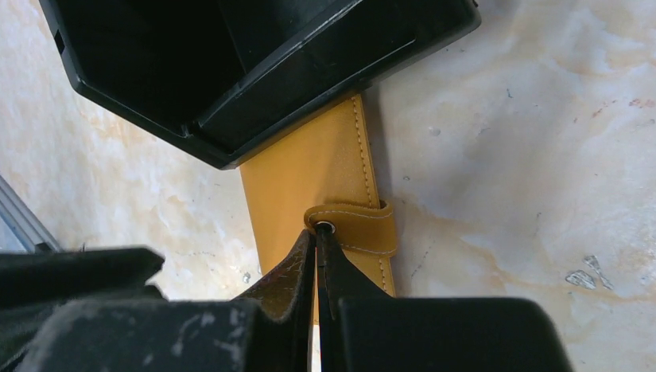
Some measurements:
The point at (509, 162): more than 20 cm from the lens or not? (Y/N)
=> N
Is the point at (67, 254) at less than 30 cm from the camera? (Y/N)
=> Y
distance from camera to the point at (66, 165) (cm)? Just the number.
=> 35.0
